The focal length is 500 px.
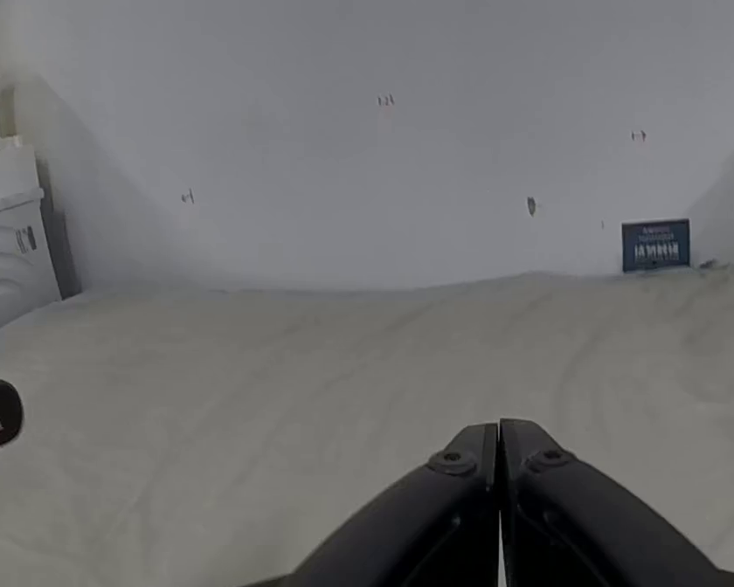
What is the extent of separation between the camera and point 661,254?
41.93 inches

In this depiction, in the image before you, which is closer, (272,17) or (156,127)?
(272,17)

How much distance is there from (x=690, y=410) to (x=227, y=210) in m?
1.238

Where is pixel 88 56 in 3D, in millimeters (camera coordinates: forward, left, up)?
(1397, 976, 709)

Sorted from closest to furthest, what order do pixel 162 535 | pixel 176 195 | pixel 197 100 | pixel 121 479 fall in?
pixel 162 535 → pixel 121 479 → pixel 197 100 → pixel 176 195

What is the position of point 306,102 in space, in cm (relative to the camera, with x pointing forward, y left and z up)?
(121.1, 17.1, 47.4)

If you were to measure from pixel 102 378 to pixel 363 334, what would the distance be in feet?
1.768

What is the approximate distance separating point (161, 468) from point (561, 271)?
3.174 feet

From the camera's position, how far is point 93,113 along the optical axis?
1457 millimetres

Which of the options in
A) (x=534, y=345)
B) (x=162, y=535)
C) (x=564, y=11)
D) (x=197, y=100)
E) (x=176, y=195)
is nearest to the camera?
(x=162, y=535)

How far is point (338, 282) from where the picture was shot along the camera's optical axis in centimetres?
135.5

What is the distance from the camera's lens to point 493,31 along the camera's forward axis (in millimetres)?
1009

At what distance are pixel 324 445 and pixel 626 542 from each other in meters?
0.640

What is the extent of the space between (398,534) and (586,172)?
1.152 m

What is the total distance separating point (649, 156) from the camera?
995mm

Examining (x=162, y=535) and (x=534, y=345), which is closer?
(x=162, y=535)

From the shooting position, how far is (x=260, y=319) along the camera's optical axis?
1.142 m

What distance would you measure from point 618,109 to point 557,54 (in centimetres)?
19.6

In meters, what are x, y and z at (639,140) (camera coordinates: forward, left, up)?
(0.990, -0.624, 0.351)

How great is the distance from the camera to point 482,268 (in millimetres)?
1218

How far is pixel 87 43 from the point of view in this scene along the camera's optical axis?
1.382 metres

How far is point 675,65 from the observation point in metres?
0.898

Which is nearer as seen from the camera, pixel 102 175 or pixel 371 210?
pixel 371 210
